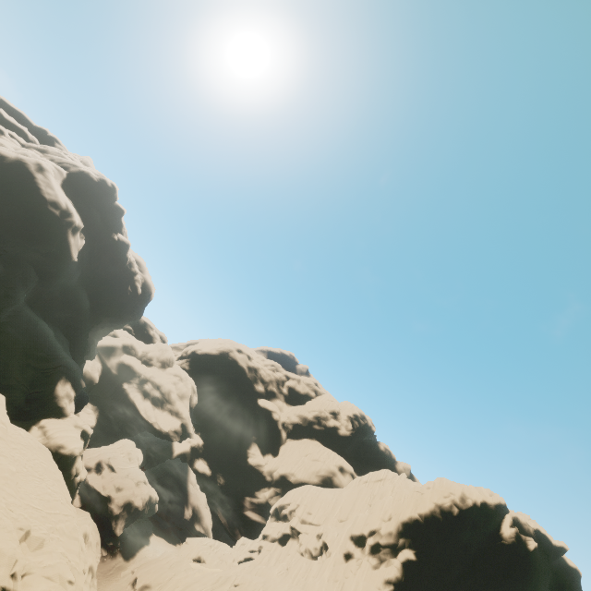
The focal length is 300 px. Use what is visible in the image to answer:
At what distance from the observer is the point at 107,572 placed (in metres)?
40.5

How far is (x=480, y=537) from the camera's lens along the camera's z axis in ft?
127

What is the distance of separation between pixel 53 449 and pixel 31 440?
7150 millimetres

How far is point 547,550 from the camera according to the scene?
40.7 meters

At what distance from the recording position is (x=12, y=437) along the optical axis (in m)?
25.5

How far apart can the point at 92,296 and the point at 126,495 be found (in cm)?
3445

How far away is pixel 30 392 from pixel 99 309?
20192 mm

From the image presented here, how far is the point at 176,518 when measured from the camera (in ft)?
212

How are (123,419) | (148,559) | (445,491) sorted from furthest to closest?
(123,419), (148,559), (445,491)

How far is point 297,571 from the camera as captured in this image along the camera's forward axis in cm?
4309

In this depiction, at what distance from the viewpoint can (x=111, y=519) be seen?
1768 inches

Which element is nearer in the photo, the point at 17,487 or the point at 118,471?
the point at 17,487

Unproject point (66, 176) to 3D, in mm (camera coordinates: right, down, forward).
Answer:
(-34684, -18008, 44844)

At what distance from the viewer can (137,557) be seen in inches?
1833

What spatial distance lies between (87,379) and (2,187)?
52205 millimetres

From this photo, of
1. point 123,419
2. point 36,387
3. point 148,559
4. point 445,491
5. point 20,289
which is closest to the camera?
point 20,289

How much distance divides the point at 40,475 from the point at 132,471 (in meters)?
34.3

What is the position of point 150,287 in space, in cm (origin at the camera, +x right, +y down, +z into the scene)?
(-3365, -182, 6838)

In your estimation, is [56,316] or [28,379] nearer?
[28,379]

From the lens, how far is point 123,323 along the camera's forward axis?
6344 centimetres

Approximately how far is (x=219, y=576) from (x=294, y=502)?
19016mm

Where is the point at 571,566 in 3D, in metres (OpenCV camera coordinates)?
(40.17, 39.50, 43.06)
